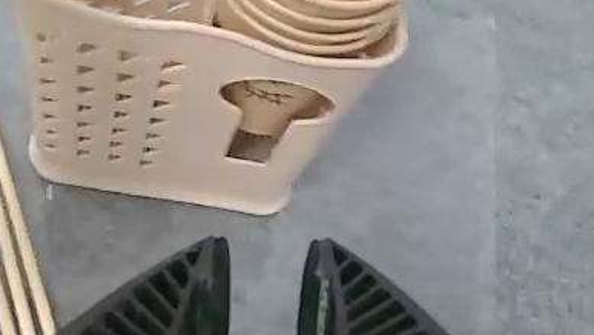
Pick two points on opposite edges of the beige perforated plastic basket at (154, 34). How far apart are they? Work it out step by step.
True size ≈ 13.1 cm
Endpoints: (14, 1), (365, 86)
Apparent size = √((365 − 14)² + (86 − 1)²) = 361 px
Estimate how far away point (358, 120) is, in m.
0.44
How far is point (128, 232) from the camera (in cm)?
36.6
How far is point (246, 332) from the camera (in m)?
0.36
